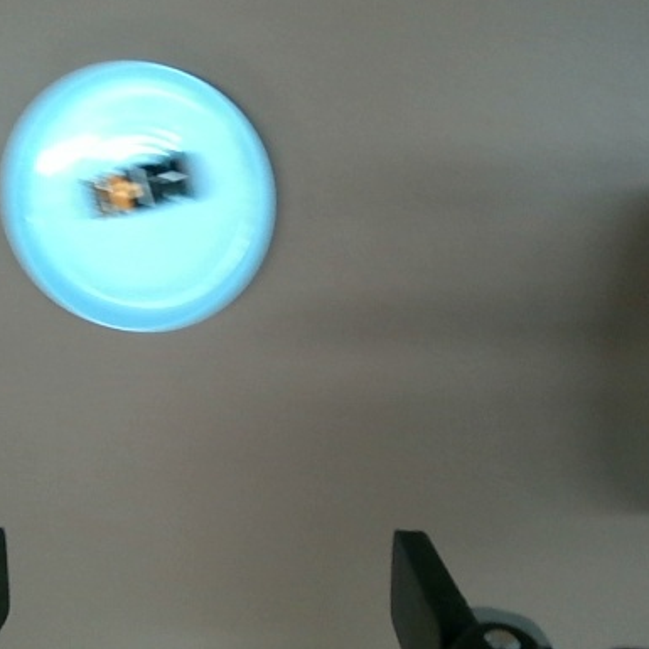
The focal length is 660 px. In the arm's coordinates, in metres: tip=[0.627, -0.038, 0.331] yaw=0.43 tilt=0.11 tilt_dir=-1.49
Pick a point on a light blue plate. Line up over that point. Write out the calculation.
Light blue plate: pixel (159, 268)
Going straight down, the gripper lands at: (244, 315)
Gap right in the image ≈ -0.061 m
Gap up in the image ≈ 0.037 m
Image right, in the arm's axes = (cos(yaw), sin(yaw)) = (cos(0.43), sin(0.43)) = (0.909, 0.417)
Image up, in the arm's axes = (-sin(yaw), cos(yaw)) = (-0.417, 0.909)
Move = gap right * image right + gap up * image up = -0.061 * (0.909, 0.417) + 0.037 * (-0.417, 0.909) = (-0.071, 0.008) m
Goal = tip + move = (0.627, -0.038) + (-0.071, 0.008) = (0.556, -0.030) m
Distance to move = sqrt((-0.071)^2 + 0.008^2) = 0.071 m
Lined up before the move (within 0.02 m)? 0.071 >= 0.02, so no
